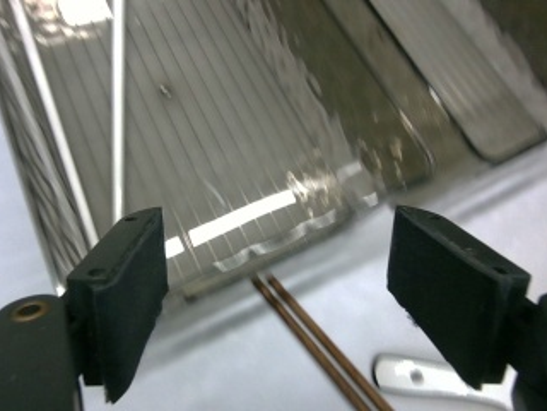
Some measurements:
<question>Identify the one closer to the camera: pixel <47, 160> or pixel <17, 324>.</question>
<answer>pixel <17, 324></answer>
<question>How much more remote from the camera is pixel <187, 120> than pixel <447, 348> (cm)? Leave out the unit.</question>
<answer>14.7</answer>
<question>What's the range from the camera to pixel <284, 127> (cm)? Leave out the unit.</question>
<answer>24.4</answer>
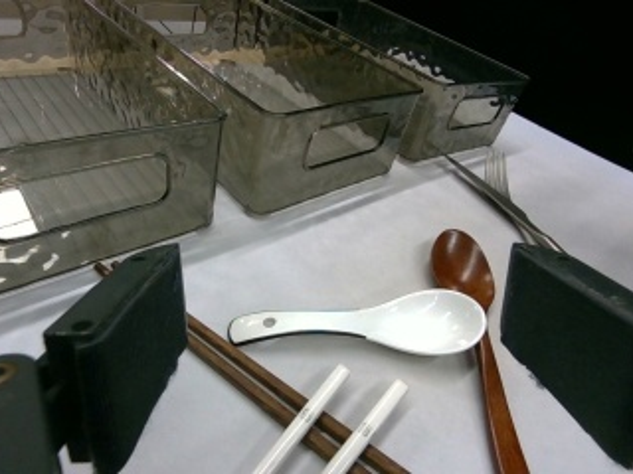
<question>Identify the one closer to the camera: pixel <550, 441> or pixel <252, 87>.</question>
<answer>pixel <550, 441></answer>
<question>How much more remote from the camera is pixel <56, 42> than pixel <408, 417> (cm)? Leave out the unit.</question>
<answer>17.2</answer>
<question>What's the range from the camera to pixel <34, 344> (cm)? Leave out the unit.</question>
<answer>18.8</answer>
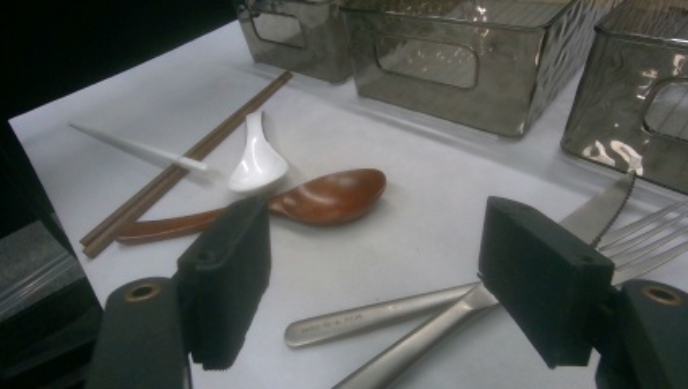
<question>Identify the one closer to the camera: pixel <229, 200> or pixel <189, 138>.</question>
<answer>pixel <229, 200></answer>
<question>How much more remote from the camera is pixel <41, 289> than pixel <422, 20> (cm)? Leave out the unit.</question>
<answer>80.2</answer>
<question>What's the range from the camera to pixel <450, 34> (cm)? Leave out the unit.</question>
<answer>22.2</answer>
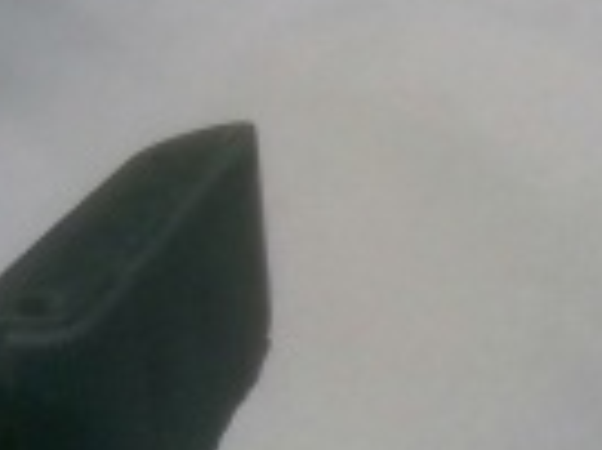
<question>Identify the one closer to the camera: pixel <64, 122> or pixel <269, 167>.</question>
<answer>pixel <269, 167></answer>
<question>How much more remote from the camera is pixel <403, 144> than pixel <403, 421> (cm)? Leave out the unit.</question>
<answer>4.7</answer>
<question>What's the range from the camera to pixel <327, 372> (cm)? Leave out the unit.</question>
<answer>20.7</answer>
